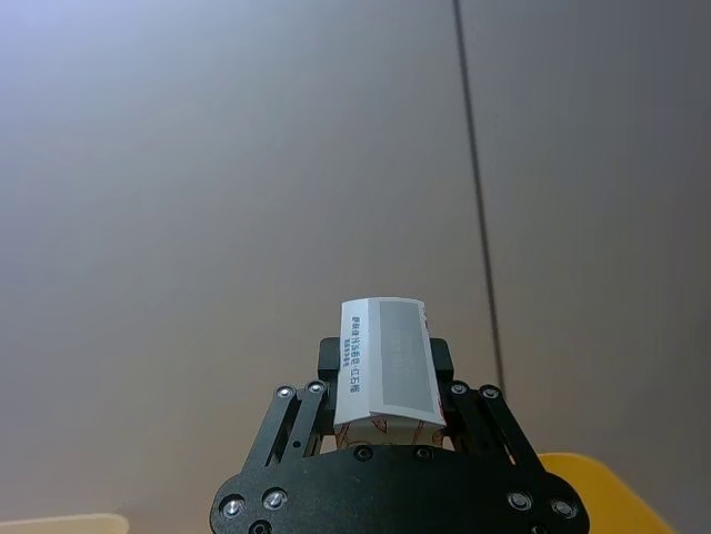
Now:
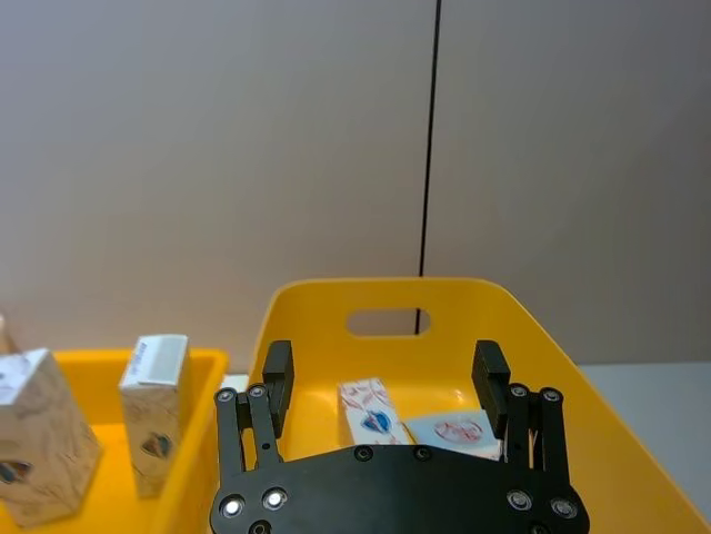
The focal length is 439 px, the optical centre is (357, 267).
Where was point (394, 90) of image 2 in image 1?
[456, 289]
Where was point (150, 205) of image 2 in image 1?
[256, 406]
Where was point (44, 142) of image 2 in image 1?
[177, 363]
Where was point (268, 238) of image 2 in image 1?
hidden
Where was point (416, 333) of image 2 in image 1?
hidden
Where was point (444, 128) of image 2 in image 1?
[506, 313]
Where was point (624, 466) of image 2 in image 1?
out of view
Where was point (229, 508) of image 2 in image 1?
on the gripper
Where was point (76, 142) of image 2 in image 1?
[200, 360]
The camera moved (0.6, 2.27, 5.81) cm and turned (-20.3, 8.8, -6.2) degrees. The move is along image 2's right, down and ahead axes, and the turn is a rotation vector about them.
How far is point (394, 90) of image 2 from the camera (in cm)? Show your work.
Match in image 1: (456, 289)
Lens distortion: small
Corrected for the turn = (456, 289) rotated by (20.3, -8.8, 6.2) degrees = (395, 138)
Parallax in y = 138 − 90 = 48 px
Pixels from centre = 138 − 267 = -129 px
Depth = (focal length × move down − pixels from centre × move ahead) / parallax = (439 × 2.27 − (-129) × 5.81) / 48 = (996.53 − (-749.49)) / 48 = 1746.02 / 48 = 36.4 cm
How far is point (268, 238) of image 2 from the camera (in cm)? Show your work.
Match in image 1: hidden, so can't triangulate
Depth ≈ 40.2 cm
